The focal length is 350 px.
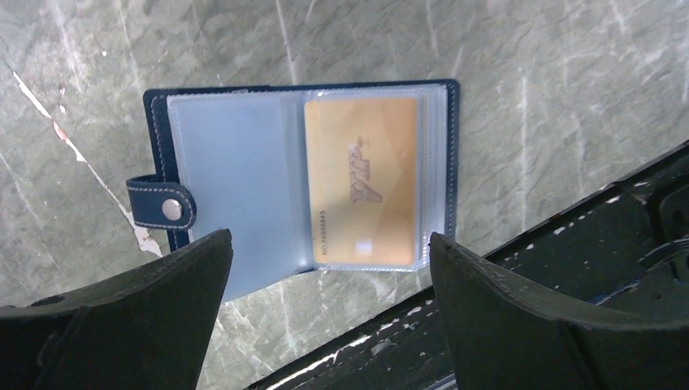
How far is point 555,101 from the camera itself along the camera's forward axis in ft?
0.653

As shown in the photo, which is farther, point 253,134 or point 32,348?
point 253,134

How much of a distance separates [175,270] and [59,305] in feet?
0.098

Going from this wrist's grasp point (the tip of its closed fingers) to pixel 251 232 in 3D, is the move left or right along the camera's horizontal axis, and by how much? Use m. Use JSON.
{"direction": "left", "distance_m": 0.039}

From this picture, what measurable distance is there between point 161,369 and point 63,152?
0.151m

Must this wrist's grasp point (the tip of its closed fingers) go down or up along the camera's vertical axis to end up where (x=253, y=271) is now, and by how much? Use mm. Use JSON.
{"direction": "down", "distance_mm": 20}

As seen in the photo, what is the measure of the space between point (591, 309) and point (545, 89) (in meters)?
0.163

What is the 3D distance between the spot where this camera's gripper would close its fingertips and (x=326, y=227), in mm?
37

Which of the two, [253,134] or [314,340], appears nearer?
[253,134]

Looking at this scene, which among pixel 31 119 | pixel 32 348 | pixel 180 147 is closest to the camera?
pixel 32 348

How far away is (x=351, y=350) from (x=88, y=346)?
0.186 m

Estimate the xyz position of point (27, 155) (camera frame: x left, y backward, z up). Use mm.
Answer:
(165, -181, 22)

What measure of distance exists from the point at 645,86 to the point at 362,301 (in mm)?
210

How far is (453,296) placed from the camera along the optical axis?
0.373 feet

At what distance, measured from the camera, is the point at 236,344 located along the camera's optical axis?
221 mm

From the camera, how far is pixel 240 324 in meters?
0.217

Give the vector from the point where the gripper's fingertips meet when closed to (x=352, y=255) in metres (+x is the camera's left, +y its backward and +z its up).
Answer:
(-0.011, -0.039, -0.014)

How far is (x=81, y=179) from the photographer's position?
0.612ft

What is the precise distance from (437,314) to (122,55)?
0.763 ft

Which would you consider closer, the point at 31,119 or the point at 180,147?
the point at 180,147

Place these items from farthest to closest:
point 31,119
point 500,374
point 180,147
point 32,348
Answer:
point 31,119
point 180,147
point 500,374
point 32,348

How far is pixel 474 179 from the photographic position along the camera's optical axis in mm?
206

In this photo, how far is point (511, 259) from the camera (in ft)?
0.727

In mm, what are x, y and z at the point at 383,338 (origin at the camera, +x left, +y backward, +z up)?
(-26, -228, -92)

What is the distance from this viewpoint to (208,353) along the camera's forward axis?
0.220 m

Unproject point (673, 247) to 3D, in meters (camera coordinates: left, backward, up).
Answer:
(-0.210, -0.221, -0.032)

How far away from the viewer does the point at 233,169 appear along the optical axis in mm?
163
